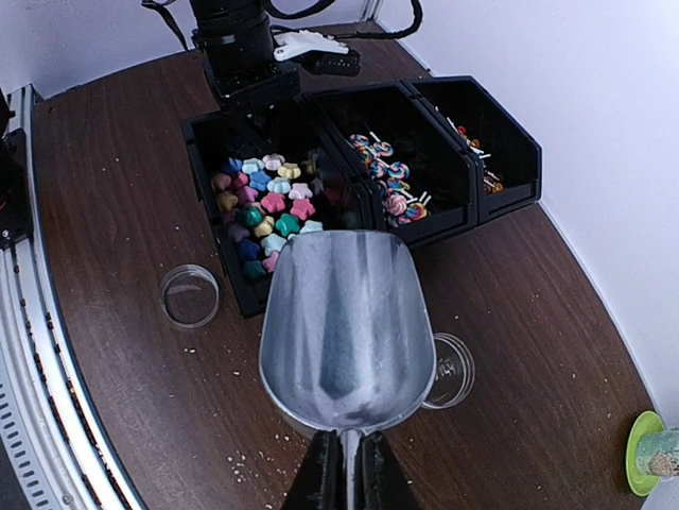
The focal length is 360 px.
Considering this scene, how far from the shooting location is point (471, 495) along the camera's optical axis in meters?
0.336

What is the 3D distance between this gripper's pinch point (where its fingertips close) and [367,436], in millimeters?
13

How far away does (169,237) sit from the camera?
37.7 cm

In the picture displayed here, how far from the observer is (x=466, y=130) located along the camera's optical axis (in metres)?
0.446

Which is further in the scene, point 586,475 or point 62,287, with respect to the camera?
point 586,475

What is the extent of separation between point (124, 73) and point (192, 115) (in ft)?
0.568

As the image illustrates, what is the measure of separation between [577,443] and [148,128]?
759mm

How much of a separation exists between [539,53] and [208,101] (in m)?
0.524

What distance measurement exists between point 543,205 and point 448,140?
1.119 feet

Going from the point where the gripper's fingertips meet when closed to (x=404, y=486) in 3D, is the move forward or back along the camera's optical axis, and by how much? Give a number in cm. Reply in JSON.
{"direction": "back", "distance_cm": 2.8}

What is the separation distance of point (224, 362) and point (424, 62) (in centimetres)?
66.7

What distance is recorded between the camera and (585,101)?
43.3cm

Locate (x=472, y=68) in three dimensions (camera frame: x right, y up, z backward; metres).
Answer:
(0.238, 0.341, -0.580)

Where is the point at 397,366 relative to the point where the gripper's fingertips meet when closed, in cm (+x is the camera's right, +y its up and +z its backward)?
(1.6, 1.8, -2.1)

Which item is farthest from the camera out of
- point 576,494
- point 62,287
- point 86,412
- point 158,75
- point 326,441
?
point 158,75

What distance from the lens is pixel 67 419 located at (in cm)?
26.4

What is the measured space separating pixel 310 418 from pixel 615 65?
1.894ft

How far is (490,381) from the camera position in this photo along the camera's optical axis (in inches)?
15.87

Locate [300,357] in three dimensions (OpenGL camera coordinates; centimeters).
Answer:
(-1.4, -3.4, -11.4)

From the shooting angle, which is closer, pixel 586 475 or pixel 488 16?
pixel 586 475

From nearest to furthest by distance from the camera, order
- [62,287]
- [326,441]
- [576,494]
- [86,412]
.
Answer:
[326,441]
[86,412]
[62,287]
[576,494]

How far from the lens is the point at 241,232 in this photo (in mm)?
316

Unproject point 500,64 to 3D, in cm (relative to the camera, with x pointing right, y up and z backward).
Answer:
(27.2, 32.9, -53.0)

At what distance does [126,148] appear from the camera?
409 mm

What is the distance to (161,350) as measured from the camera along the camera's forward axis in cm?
32.6

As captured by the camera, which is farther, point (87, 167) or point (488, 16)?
point (488, 16)

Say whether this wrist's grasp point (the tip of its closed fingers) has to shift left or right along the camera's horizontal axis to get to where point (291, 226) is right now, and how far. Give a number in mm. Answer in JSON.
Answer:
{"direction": "left", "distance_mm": 51}
